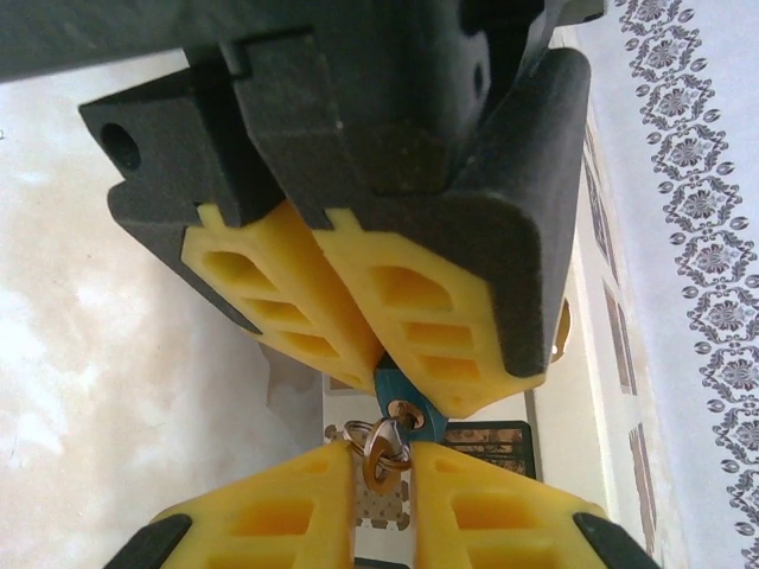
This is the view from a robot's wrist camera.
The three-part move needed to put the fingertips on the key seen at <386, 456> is 0.1 centimetres right, 0.1 centimetres up and 0.2 centimetres forward.
